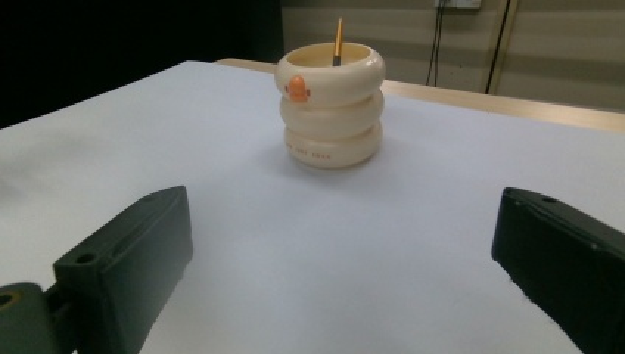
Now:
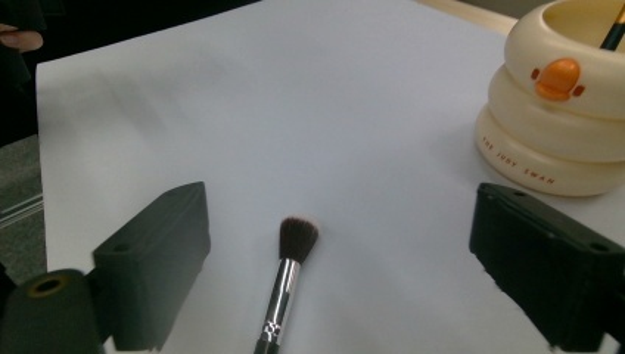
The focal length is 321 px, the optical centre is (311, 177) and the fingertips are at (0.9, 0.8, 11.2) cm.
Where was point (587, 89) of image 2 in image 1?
[313, 90]
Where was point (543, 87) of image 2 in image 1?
[294, 96]
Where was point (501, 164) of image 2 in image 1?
[301, 156]
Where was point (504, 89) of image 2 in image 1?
[285, 107]
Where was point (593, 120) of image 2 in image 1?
[330, 109]
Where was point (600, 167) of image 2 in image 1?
[354, 139]
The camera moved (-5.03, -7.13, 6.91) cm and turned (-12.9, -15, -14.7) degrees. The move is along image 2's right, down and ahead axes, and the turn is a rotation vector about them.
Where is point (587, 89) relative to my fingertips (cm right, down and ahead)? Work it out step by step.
In image 1: (313, 90)
Lens distortion: small
With the camera's turn undone = (313, 90) rotated by (12.9, 15, 14.7) degrees = (439, 15)
Disparity in x = 439 - 587 = -148 px
Pixels from centre = 439 - 311 = 128 px
Depth = (focal length × move right - pixels from centre × move ahead) / disparity = (321 × (-5.03) - 128 × 6.91) / (-148) = (-1614.63 - 884.48) / (-148) = -2499.11 / (-148) = 16.9 cm
Right of the camera ≈ 14.7 cm
Down from the camera ≈ -4.7 cm
From the fingertips = (right, down, depth) - fingertips = (14.7, -4.7, 16.9) - (0.9, 0.8, 11.2) = (13.8, -5.5, 5.7) cm
Between the fingers? no
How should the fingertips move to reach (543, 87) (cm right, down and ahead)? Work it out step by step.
In image 1: (294, 96)
Lens distortion: small
With the camera's turn undone = (294, 96) rotated by (12.9, 15, 14.7) degrees = (415, 19)
Disparity in x = 415 - 543 = -128 px
Pixels from centre = 415 - 311 = 104 px
Depth = (focal length × move right - pixels from centre × move ahead) / disparity = (321 × (-5.03) - 104 × 6.91) / (-128) = (-1614.63 - 718.64) / (-128) = -2333.27 / (-128) = 18.2 cm
Right of the camera = (x - centre x) × depth / focal length = (543 - 311) × 18.2 / 321 = 13.2 cm
Down from the camera = (y - centre y) × depth / focal length = (87 - 177) × 18.2 / 321 = -5.1 cm
From the fingertips = (right, down, depth) - fingertips = (13.2, -5.1, 18.2) - (0.9, 0.8, 11.2) = (12.3, -5.9, 7.0) cm
Between the fingers? no
